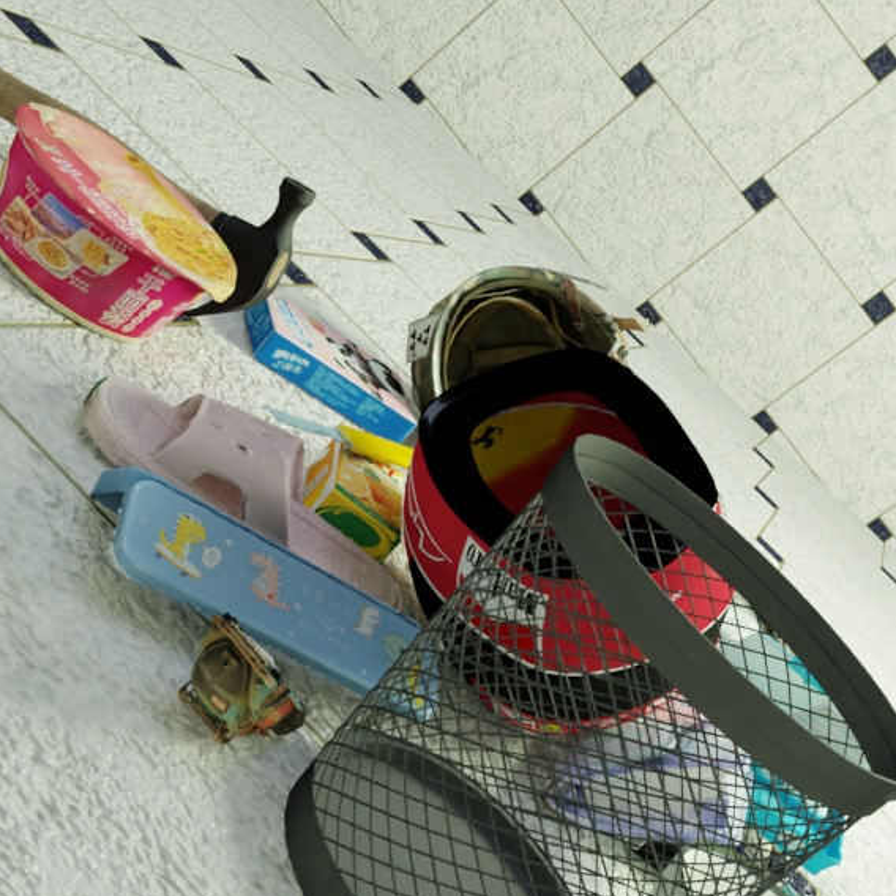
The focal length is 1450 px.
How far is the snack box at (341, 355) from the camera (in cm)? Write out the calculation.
Edges: (255, 305), (409, 437)
True size ≈ 17.0 cm
Size in the image = √((409 − 255)² + (437 − 305)²) = 203 px
Distance = focal length × true size ÷ size in the image = 1450 × 17.0 ÷ 203 = 121.4 cm
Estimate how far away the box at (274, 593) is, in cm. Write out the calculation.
Edges: (91, 491), (397, 659)
True size ≈ 19.3 cm
Size in the image = √((397 − 91)² + (659 − 491)²) = 349 px
Distance = focal length × true size ÷ size in the image = 1450 × 19.3 ÷ 349 = 80.2 cm
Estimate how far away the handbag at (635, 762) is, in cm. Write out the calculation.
Edges: (549, 775), (753, 775)
True size ≈ 13.5 cm
Size in the image = 753 − 549 = 204 px
Distance = focal length × true size ÷ size in the image = 1450 × 13.5 ÷ 204 = 96.0 cm
